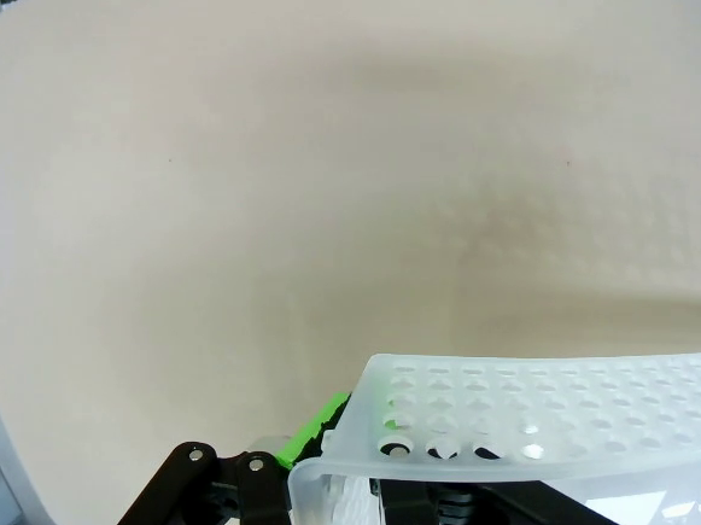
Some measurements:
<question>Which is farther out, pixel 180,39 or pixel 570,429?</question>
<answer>Probably pixel 180,39.</answer>
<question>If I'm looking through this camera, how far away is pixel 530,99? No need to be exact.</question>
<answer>Maybe 15 centimeters.</answer>
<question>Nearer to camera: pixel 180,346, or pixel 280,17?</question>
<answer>That's pixel 280,17.</answer>
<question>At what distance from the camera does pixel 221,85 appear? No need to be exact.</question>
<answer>18 centimeters or so.</answer>
